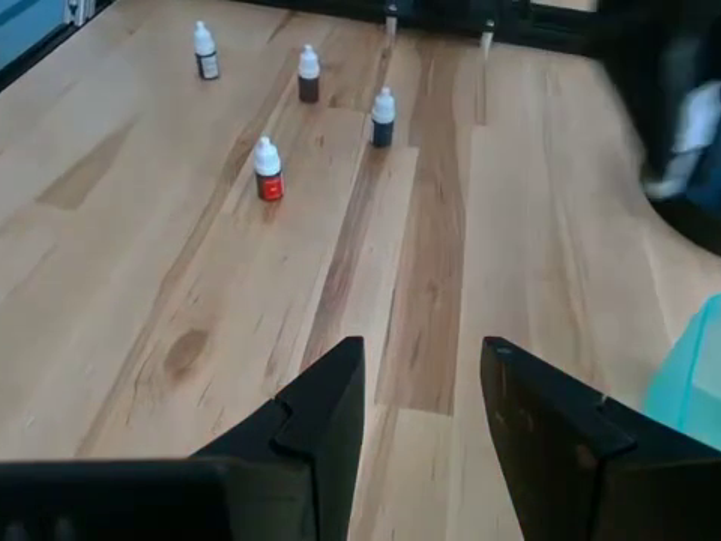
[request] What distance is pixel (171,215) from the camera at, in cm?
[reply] Its depth is about 34.5 centimetres.
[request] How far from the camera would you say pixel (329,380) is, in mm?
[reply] It's about 82 millimetres away.
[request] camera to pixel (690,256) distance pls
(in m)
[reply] About 0.347 metres from the camera.
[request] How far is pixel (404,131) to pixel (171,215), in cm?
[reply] I get 20.3 centimetres.
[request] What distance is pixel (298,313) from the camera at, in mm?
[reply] Roughly 300 millimetres.
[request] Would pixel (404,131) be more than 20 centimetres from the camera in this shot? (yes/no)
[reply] Yes.
